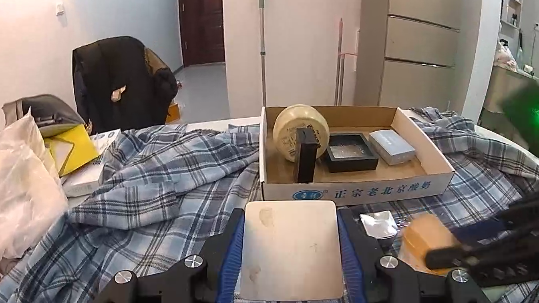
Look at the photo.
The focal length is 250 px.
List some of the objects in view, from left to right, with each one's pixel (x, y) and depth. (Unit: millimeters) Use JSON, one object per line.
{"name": "cardboard box", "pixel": [84, 181], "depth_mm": 255}
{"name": "black jacket", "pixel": [119, 82], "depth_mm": 1089}
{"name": "cardboard box", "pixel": [173, 114], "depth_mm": 2086}
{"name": "black rectangular box", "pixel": [306, 143], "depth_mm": 252}
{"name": "black rectangular box", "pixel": [346, 152], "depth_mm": 344}
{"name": "cardboard box", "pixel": [430, 173], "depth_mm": 311}

